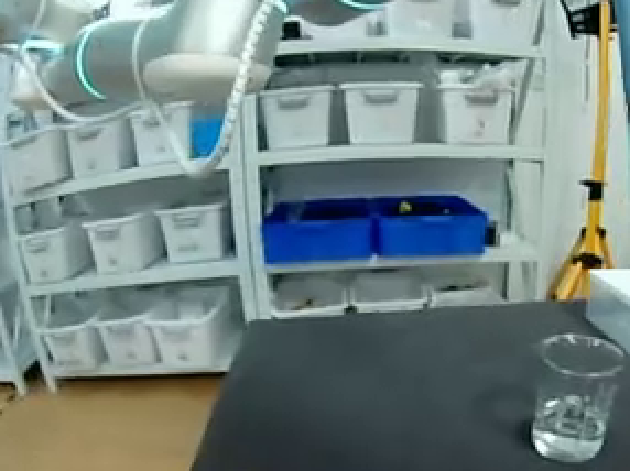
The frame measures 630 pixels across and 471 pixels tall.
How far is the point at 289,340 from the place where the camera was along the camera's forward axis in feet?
1.812

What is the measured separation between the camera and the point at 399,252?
1.702m

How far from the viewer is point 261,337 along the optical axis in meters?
0.566

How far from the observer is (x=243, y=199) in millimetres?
1764

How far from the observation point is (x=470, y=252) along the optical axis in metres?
1.696

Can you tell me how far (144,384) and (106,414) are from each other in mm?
268

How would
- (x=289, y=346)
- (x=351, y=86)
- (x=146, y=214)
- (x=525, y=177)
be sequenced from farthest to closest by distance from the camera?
(x=525, y=177)
(x=146, y=214)
(x=351, y=86)
(x=289, y=346)

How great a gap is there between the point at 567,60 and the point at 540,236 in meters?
1.014

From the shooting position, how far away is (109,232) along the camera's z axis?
1.818 m

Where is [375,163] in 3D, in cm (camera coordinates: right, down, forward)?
(28.5, -35.3, 225.4)

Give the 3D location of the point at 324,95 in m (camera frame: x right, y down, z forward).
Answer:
(0.019, -0.528, 1.709)

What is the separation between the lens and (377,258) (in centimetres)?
172.8

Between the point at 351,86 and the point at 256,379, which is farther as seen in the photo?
the point at 351,86

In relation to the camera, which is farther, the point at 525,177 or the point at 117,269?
the point at 525,177

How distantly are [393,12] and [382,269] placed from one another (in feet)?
3.649

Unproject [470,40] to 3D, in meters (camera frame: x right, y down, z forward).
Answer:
(0.533, -0.757, 1.581)

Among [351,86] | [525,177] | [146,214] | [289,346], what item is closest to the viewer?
[289,346]

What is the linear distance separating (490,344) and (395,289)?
1.615m

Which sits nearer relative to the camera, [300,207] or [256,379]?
[256,379]

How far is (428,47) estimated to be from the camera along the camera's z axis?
1.612 metres

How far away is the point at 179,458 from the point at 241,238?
84.2 centimetres

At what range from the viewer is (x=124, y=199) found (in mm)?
2280

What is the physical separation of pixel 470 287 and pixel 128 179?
5.337 feet
